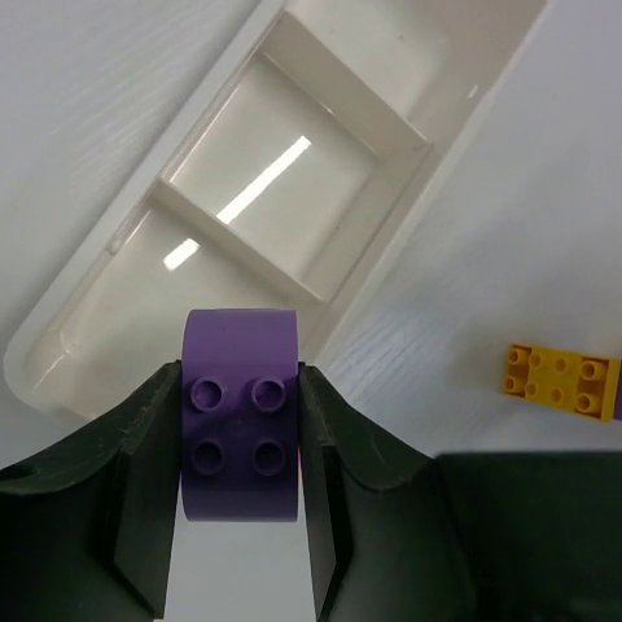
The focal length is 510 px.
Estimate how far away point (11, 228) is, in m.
0.212
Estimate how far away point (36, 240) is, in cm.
21.5
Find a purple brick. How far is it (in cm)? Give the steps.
Position in the image: (239, 423)
Edges: (239, 310), (239, 520)
Span in the image = 520 - 310 = 210 px
Real span: about 5.8 cm
Distance = focal length * real span / span in the image = 510 * 5.8 / 210 = 14.1 cm
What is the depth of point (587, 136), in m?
0.305
